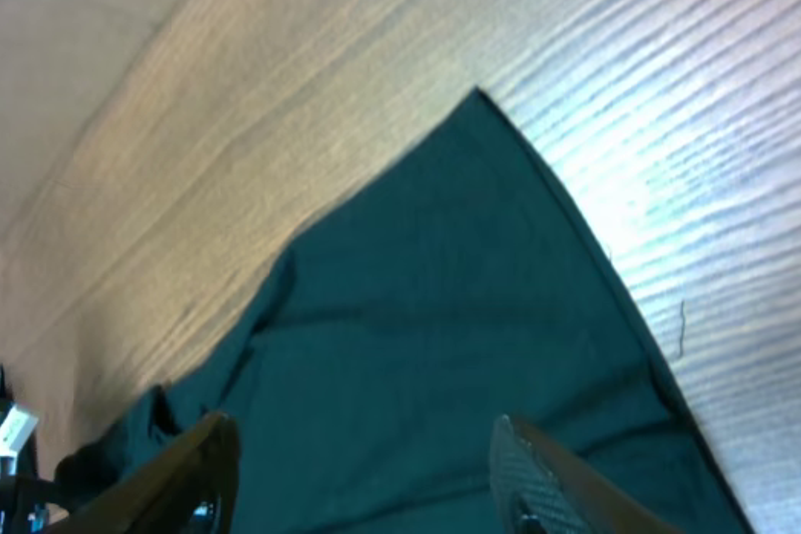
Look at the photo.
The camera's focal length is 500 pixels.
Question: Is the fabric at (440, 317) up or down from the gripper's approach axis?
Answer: Move the gripper down.

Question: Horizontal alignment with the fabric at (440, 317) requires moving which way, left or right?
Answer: Going by the photo, right.

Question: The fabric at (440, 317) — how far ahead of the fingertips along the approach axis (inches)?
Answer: Around 8 inches forward.

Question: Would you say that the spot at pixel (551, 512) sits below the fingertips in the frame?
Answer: Yes.

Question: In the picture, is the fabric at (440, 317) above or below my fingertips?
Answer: The fabric at (440, 317) appears above the fingertips in the picture.

